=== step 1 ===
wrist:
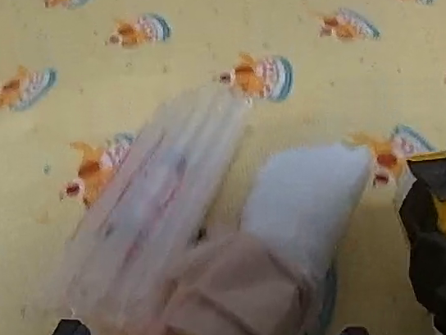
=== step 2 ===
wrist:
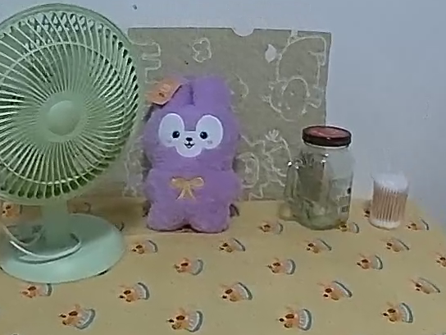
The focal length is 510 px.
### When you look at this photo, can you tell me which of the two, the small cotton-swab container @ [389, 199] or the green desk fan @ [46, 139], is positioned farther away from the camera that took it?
The small cotton-swab container

